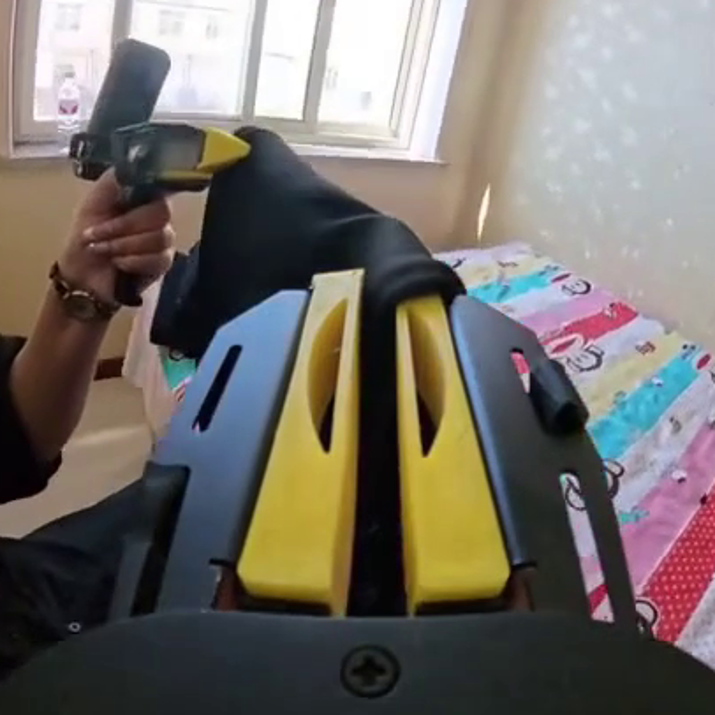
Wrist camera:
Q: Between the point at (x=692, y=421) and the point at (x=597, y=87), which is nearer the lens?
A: The point at (x=692, y=421)
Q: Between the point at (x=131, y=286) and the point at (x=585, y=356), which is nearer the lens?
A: The point at (x=131, y=286)
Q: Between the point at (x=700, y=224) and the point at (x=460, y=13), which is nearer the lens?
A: The point at (x=700, y=224)
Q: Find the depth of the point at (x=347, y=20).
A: Around 5.6 feet
